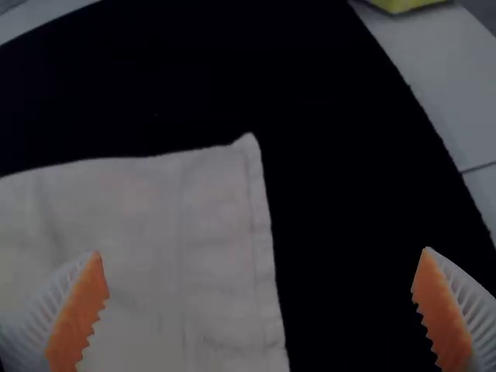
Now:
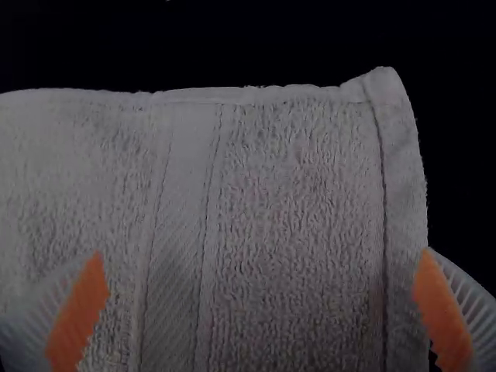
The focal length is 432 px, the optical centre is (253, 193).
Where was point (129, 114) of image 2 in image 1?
[145, 170]
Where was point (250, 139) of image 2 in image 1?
[197, 174]
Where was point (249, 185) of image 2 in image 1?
[197, 190]
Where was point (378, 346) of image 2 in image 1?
[250, 237]
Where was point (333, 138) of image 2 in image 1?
[229, 169]
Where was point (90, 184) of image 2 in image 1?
[132, 199]
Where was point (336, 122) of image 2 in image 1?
[229, 163]
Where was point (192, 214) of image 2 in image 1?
[176, 203]
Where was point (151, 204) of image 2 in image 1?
[160, 202]
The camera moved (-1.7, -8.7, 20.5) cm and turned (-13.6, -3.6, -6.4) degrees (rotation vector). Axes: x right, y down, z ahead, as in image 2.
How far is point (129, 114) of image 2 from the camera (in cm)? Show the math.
In image 1: (145, 170)
Lens distortion: too large to triangulate
Estimated depth ≈ 15.6 cm
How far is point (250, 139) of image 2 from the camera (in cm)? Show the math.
In image 1: (197, 174)
Lens distortion: small
Without the rotation = (197, 174) rotated by (13.6, 3.6, 6.4) degrees = (231, 64)
Parallax in y = 64 - 139 = -75 px
Pixels from centre = 64 - 193 = -129 px
Depth = (focal length * move down - pixels from centre * move ahead) / parallax = (432 * (-8.7) - (-129) * 20.5) / (-75) = (-3758.4 - (-2644.5)) / (-75) = -1113.9 / (-75) = 14.9 cm
